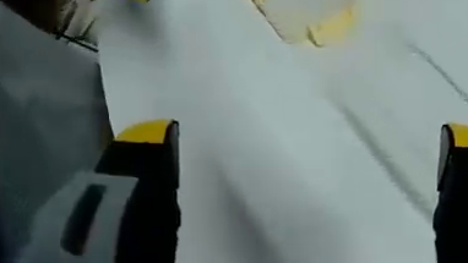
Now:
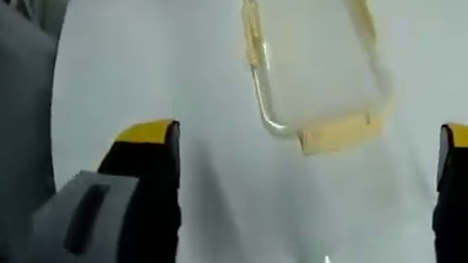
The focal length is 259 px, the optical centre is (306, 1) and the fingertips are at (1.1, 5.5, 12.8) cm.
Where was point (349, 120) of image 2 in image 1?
[336, 15]
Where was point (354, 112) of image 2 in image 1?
[337, 12]
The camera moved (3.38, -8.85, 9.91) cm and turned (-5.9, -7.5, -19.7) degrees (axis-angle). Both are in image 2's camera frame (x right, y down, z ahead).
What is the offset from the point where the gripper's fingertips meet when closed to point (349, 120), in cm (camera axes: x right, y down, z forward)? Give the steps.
Same point in image 1: (336, 15)
Lens distortion: too large to triangulate
Estimated depth ~ 18.7 cm
Right of the camera ~ 3.4 cm
Down from the camera ~ 9.4 cm
Offset = (right, down, depth) - fingertips = (3.4, 9.4, 18.7) - (1.1, 5.5, 12.8) = (2.3, 3.9, 5.9) cm
Is that point where the fingertips would close? no
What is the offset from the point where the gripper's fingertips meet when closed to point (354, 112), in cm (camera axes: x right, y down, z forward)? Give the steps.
Same point in image 1: (337, 12)
Lens distortion: too large to triangulate
Estimated depth ~ 19.2 cm
Right of the camera ~ 3.8 cm
Down from the camera ~ 8.9 cm
Offset = (right, down, depth) - fingertips = (3.8, 8.9, 19.2) - (1.1, 5.5, 12.8) = (2.7, 3.4, 6.4) cm
Is that point where the fingertips would close? no
